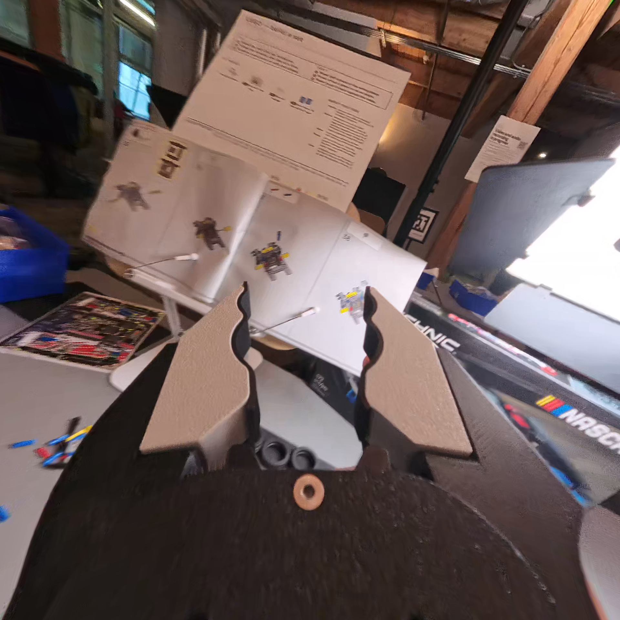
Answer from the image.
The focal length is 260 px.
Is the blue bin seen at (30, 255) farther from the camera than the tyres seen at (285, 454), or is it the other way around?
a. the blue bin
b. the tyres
a.
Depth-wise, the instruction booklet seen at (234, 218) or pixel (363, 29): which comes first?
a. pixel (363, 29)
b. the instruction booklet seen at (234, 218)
b.
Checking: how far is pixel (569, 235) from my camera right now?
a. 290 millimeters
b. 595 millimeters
a.
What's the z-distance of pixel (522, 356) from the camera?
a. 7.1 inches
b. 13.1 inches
b.
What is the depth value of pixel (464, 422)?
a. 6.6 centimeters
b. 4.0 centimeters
a.
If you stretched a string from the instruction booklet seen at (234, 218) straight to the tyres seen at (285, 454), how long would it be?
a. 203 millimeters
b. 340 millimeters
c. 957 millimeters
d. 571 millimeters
b.
